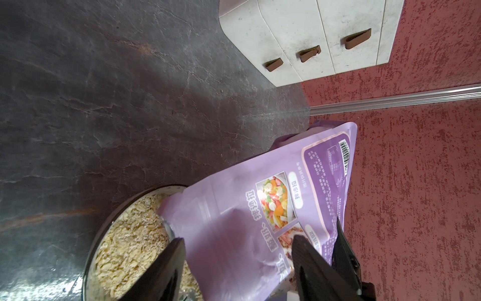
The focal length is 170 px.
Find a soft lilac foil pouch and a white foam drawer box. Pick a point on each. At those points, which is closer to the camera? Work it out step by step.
Soft lilac foil pouch: pixel (223, 214), depth ≈ 11.9 cm
White foam drawer box: pixel (303, 40), depth ≈ 30.5 cm
Comparison: 11.9 < 30.5
Answer: soft lilac foil pouch
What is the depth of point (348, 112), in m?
0.796
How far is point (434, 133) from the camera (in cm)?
60.7
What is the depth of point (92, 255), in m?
0.111
